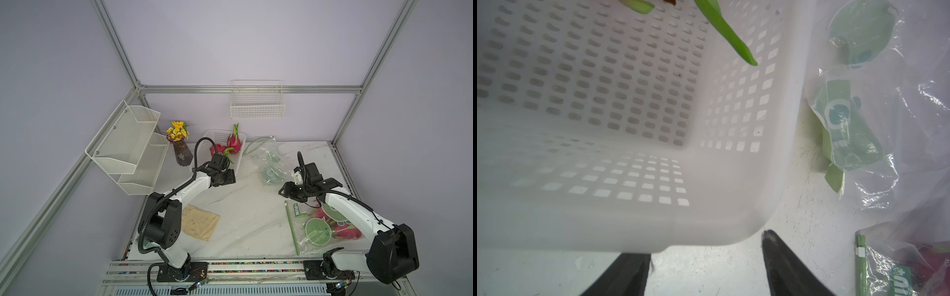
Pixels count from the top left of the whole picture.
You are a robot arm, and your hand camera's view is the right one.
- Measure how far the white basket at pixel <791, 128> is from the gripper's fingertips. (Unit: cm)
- Approx. 7.9cm.
